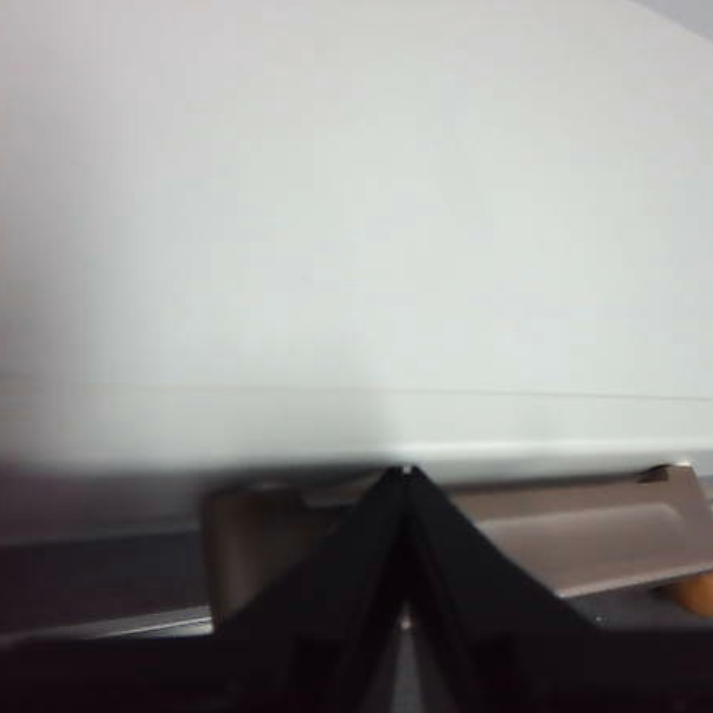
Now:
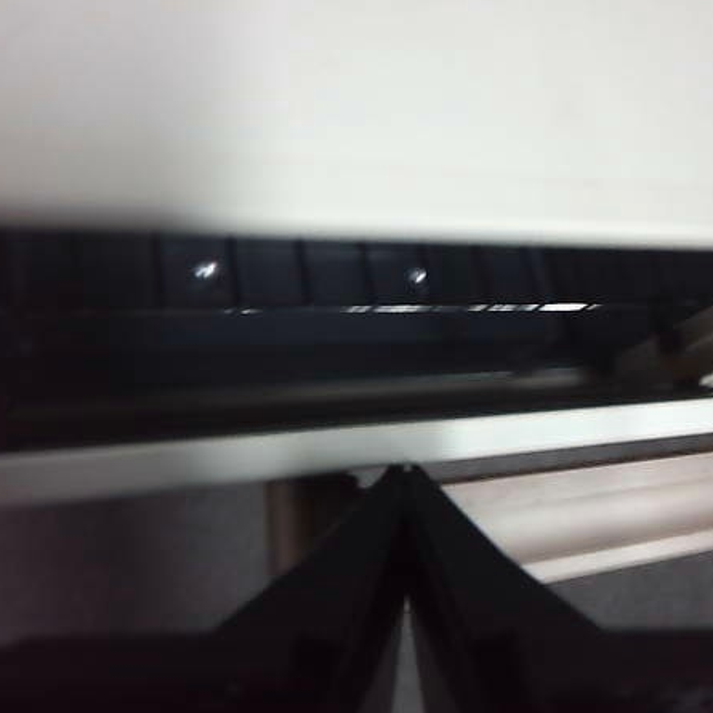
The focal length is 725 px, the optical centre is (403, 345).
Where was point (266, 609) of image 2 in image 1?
on the gripper
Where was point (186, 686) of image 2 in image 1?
on the gripper
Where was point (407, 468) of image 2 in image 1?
on the gripper
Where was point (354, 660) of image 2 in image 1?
on the gripper
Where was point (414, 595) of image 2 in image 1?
on the gripper
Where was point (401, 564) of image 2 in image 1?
on the gripper
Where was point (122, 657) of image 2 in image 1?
on the gripper
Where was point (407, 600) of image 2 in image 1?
on the gripper
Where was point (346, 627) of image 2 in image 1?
on the gripper
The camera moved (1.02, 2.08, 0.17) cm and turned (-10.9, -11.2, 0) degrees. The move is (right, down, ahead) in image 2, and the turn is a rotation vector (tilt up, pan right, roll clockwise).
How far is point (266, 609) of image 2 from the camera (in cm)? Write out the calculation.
Same point in image 1: it moves with the camera, so can't triangulate
Depth by eye ≈ 8.3 cm
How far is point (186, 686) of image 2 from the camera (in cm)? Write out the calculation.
Same point in image 1: it moves with the camera, so can't triangulate
Depth by eye ≈ 5.3 cm
